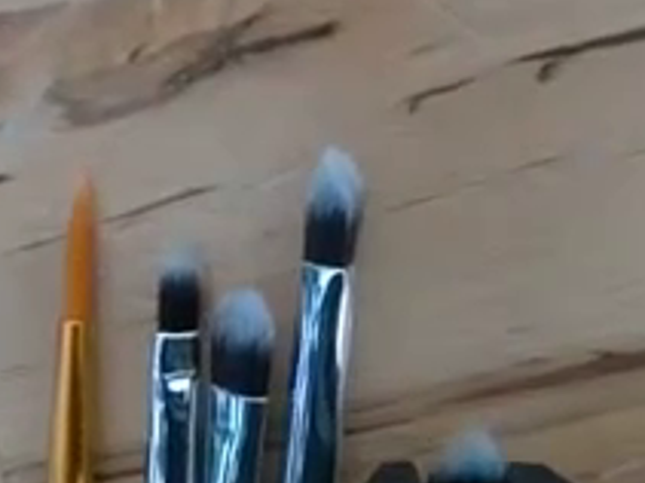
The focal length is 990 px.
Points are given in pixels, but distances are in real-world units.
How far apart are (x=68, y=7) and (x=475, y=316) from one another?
0.052m

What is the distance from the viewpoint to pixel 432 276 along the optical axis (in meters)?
0.104

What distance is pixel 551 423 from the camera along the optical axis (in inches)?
4.14

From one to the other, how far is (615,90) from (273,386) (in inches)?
1.86

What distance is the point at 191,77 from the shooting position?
10.4 centimetres

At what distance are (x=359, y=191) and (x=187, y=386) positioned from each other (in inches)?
1.11

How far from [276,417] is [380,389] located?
12mm

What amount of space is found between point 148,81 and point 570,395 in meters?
0.055

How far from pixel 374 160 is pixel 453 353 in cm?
2.2

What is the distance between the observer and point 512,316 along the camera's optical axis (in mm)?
104

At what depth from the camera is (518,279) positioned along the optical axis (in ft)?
0.339

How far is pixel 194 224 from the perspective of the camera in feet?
0.348

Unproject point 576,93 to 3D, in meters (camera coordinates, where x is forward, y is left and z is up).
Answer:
(0.100, -0.026, 0.015)

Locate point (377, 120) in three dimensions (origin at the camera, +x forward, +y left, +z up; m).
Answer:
(0.103, -0.006, 0.012)

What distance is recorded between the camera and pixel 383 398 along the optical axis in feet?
0.350

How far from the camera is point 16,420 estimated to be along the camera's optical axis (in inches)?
4.37

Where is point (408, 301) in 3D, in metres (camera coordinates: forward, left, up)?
(0.105, -0.009, -0.006)

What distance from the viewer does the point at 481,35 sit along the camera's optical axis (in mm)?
100
